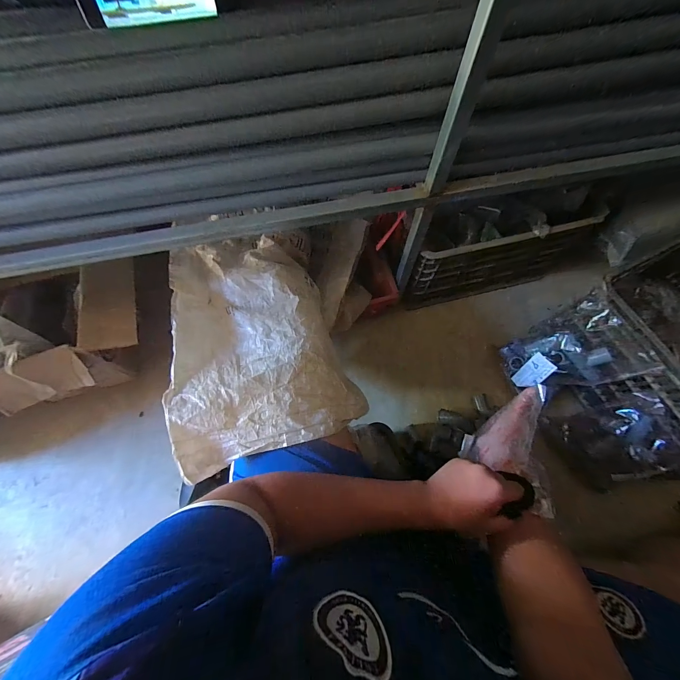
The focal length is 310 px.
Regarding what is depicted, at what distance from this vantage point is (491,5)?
298 millimetres

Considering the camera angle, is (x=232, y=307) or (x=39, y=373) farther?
(x=39, y=373)

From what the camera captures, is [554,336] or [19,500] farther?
[19,500]

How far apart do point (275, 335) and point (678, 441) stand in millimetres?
827

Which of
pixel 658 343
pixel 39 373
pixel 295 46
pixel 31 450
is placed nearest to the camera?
pixel 295 46

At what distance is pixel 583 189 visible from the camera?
0.68m

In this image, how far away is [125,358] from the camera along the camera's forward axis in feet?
2.62

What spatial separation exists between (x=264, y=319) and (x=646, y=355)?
73.7 centimetres

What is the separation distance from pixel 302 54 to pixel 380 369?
2.228ft

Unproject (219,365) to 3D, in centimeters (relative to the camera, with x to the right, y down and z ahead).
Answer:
(-20.2, 4.3, 51.6)

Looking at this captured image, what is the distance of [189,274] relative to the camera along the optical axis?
66.0 cm

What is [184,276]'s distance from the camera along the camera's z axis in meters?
0.65

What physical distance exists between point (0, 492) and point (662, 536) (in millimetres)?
1535

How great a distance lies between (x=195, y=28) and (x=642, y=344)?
88.7 cm

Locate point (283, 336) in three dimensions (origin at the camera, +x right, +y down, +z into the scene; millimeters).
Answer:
(-101, -6, 547)

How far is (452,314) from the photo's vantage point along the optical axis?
0.93m

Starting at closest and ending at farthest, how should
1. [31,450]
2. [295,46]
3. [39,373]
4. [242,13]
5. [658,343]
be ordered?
[242,13], [295,46], [658,343], [39,373], [31,450]

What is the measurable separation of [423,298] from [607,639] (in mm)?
751

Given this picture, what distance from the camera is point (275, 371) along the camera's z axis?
1.633ft

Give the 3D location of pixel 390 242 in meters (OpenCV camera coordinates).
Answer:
(0.129, -0.249, 0.787)

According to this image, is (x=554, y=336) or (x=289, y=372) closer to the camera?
(x=289, y=372)

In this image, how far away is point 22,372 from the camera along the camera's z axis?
64.5 centimetres

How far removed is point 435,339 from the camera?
923mm
